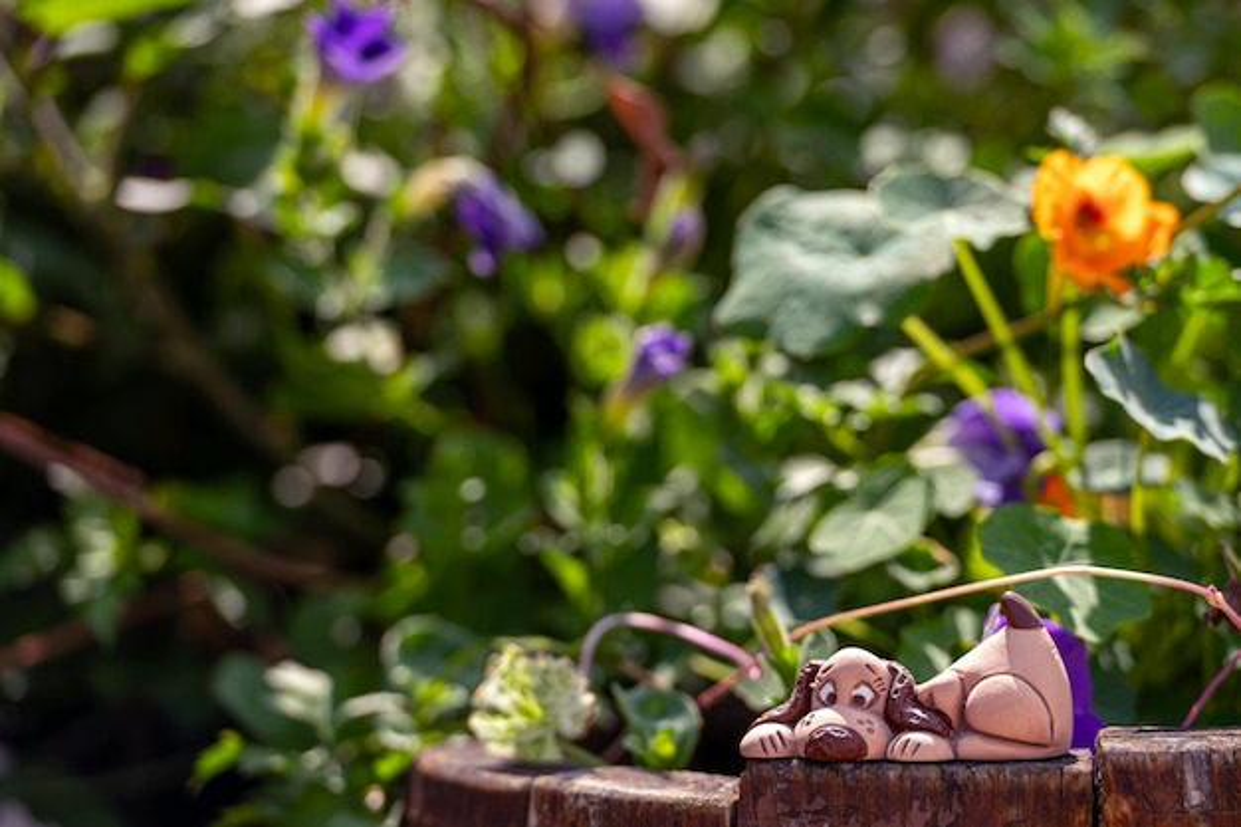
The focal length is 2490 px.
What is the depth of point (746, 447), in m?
0.884
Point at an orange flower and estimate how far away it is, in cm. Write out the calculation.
Location: (1099, 219)
Opposite edges: (1039, 165), (1148, 260)
Size in the image = sqrt((1148 - 1039)**2 + (260 - 165)**2) = 145 px
Physical size ~ 4.3 cm
Depth = focal length * physical size / size in the image = 2490 * 4.3 / 145 = 73.8 cm
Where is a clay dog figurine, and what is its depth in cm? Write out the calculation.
Location: (932, 710)
Opposite edges: (742, 738), (1067, 683)
Size in the image = sqrt((1067 - 742)**2 + (738 - 683)**2) = 330 px
Physical size ~ 8.4 cm
Depth = focal length * physical size / size in the image = 2490 * 8.4 / 330 = 63.4 cm
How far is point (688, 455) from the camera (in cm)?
89.9
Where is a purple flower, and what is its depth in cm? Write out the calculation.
Location: (1075, 677)
Opposite edges: (998, 605), (1101, 728)
Size in the image = sqrt((1101 - 998)**2 + (728 - 605)**2) = 160 px
Physical size ~ 4.5 cm
Depth = focal length * physical size / size in the image = 2490 * 4.5 / 160 = 70.0 cm
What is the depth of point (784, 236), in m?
0.828
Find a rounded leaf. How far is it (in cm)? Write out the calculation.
Location: (823, 270)
Opposite edges: (732, 282), (950, 256)
Size in the image = sqrt((950 - 732)**2 + (282 - 256)**2) = 220 px
Physical size ~ 7.1 cm
Depth = focal length * physical size / size in the image = 2490 * 7.1 / 220 = 80.4 cm
